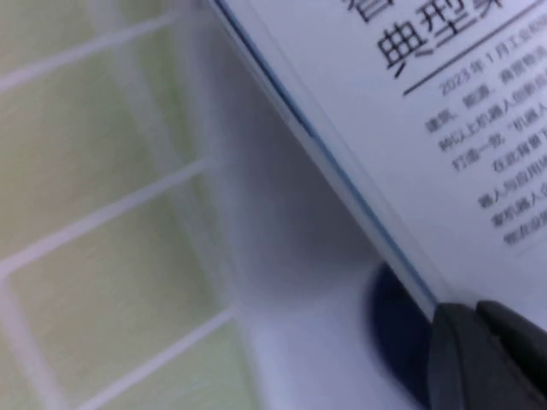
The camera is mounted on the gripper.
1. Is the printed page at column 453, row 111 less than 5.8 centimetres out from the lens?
No.
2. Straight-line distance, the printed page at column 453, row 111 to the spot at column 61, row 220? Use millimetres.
Approx. 128 millimetres.
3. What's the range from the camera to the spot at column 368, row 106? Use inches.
Approx. 4.2 inches.
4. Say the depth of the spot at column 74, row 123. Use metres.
Approx. 0.180 metres.
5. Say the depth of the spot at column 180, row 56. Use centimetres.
Approx. 19.7 centimetres.
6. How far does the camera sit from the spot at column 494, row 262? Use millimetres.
Approx. 111 millimetres.
